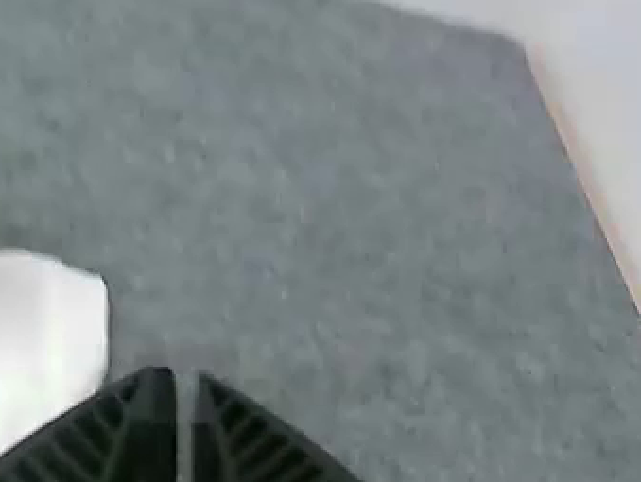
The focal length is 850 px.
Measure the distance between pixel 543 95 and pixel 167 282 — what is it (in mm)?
382

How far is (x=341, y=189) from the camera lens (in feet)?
1.66

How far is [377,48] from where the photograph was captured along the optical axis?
601mm

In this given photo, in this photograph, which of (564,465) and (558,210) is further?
(558,210)

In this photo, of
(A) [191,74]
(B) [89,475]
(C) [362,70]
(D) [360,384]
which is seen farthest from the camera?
(C) [362,70]

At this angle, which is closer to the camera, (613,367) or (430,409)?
(430,409)

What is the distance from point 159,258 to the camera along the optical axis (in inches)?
16.29

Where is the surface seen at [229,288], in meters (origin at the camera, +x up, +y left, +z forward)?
(-0.024, 0.045, 0.424)

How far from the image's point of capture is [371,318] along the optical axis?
0.46m

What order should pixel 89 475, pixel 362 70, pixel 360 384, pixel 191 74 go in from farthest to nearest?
1. pixel 362 70
2. pixel 191 74
3. pixel 360 384
4. pixel 89 475

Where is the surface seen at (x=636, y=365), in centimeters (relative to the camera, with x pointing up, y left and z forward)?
(-7.7, -19.2, 54.6)

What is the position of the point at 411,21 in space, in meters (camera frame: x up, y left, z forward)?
(0.161, -0.066, 0.641)

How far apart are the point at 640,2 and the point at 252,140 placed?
0.30 metres

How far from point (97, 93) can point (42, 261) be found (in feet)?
0.42

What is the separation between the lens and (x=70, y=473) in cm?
10.4

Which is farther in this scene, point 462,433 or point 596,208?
point 596,208

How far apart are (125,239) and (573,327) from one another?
285 millimetres

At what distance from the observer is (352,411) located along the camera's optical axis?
42.1cm

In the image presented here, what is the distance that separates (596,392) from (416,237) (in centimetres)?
13.7

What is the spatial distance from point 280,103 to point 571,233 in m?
0.22

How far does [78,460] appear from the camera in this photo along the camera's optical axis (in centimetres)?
10.8

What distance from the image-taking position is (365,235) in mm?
494

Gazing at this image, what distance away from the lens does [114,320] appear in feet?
1.25
